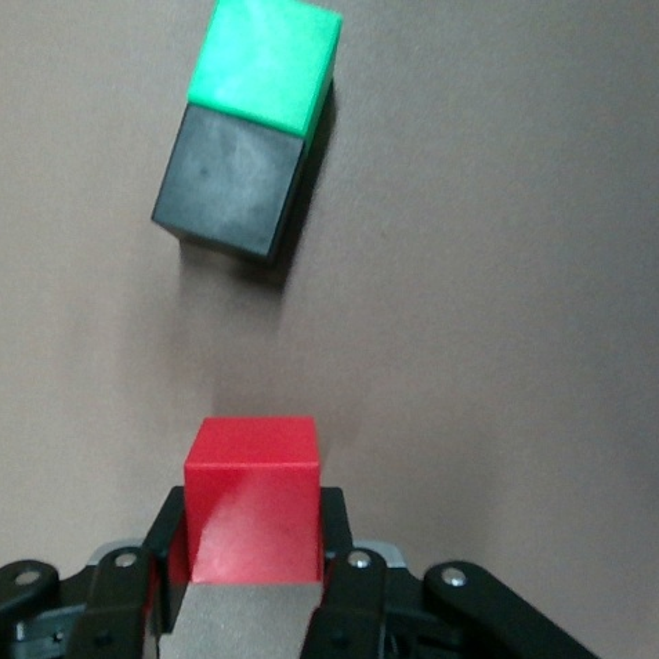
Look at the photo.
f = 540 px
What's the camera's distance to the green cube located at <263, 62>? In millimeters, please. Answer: Its depth is about 155 millimetres.
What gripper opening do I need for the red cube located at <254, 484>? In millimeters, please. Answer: 35 millimetres, roughly.
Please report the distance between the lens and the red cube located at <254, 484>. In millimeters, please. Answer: Its depth is about 135 millimetres.
